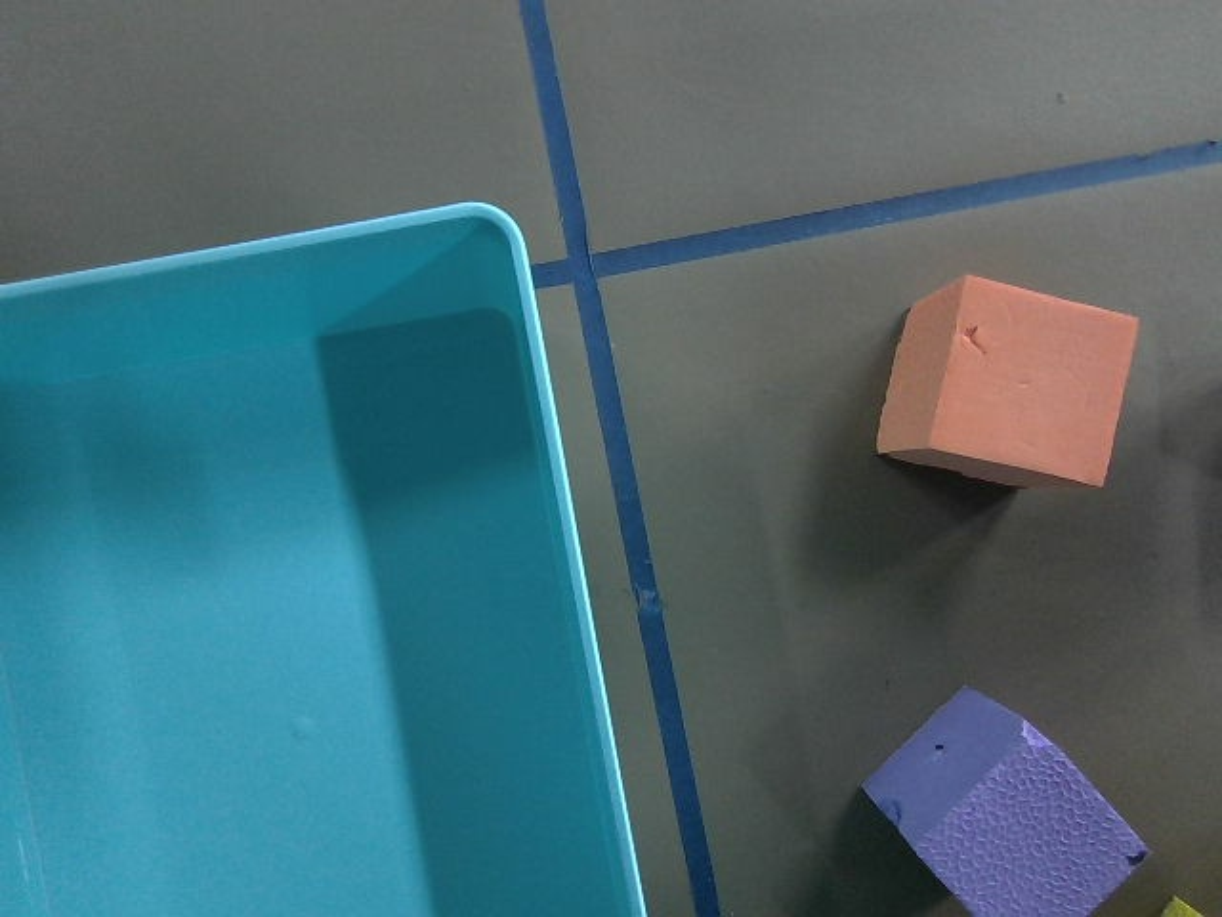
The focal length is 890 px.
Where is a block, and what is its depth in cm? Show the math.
Position in the image: (1007, 373)
Endpoints: (896, 358), (1119, 411)
Apparent size = √((1119 − 896)² + (411 − 358)²) = 229 px
Physical size ≈ 8.1 cm
Depth = focal length × physical size ÷ apparent size = 890 × 8.1 ÷ 229 = 31.5 cm
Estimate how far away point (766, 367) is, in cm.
36.2
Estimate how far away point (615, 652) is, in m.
0.359
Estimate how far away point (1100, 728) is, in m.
0.367
